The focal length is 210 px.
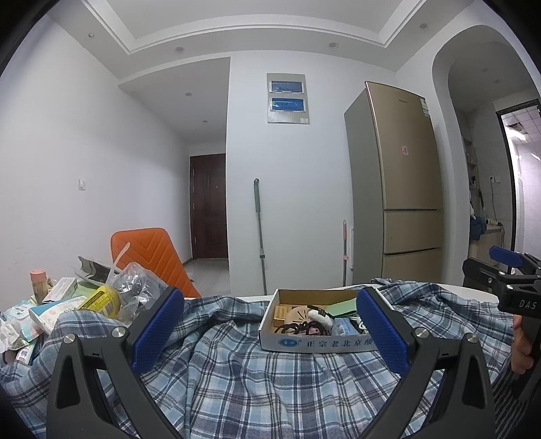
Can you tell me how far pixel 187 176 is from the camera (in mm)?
4042

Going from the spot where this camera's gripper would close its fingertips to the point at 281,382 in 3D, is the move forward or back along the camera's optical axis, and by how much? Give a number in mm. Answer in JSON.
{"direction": "forward", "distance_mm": 95}

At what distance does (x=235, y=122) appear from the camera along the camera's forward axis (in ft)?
4.772

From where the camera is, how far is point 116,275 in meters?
0.274

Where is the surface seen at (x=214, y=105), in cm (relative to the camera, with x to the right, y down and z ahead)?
(-78.0, -170.1, 246.5)

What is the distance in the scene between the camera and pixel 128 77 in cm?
137.1

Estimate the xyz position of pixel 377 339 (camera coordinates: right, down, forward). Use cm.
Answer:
(5.0, 5.3, 7.8)

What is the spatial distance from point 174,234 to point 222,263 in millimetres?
1079

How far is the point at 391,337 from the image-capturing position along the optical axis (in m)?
0.067

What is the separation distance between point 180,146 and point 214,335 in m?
4.051

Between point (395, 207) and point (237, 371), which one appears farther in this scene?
point (395, 207)

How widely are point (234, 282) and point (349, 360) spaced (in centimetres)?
134.5

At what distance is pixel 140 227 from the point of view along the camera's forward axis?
225.0 centimetres

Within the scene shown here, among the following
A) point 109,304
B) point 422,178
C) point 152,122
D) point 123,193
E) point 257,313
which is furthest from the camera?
point 152,122

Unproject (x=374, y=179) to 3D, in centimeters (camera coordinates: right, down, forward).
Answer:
(62.5, -29.3, 112.0)

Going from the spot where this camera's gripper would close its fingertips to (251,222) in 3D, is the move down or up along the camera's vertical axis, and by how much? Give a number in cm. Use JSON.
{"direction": "up", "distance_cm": 7.6}

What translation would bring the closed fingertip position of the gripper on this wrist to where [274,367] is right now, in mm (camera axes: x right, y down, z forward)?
(5, 172, 127)

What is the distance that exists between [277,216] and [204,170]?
123.70 inches

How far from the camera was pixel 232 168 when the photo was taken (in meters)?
1.480

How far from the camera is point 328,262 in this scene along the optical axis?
1541 mm

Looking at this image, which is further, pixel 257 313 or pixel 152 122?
pixel 152 122

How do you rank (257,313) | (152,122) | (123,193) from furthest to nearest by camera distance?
(152,122) > (123,193) > (257,313)

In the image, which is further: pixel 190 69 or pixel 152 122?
pixel 152 122

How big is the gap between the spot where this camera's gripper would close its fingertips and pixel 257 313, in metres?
0.309

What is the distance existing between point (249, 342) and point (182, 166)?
4.036 m

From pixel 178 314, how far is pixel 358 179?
58.22 inches

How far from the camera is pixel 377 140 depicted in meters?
1.009
